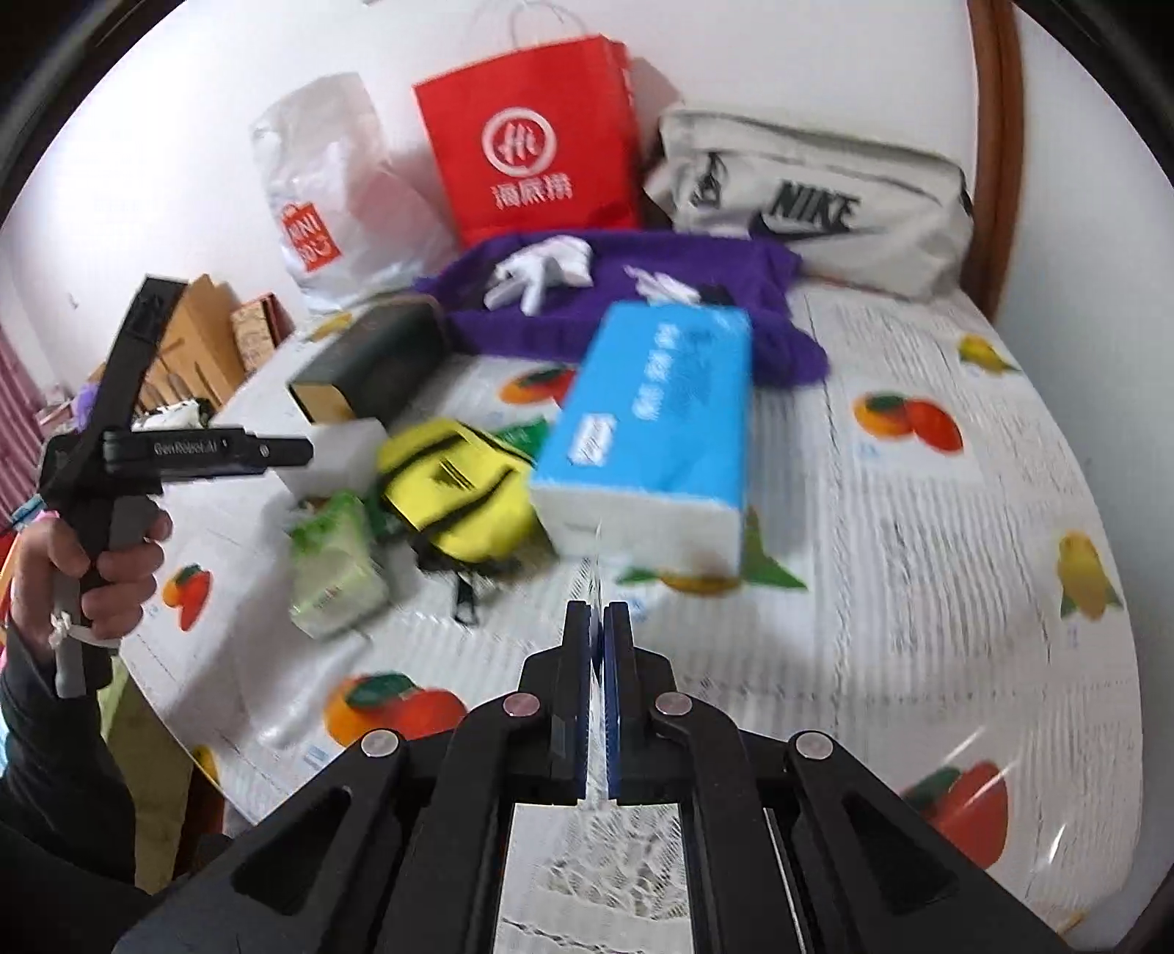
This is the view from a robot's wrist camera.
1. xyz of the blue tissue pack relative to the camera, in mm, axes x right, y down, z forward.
(16, -9, 174)
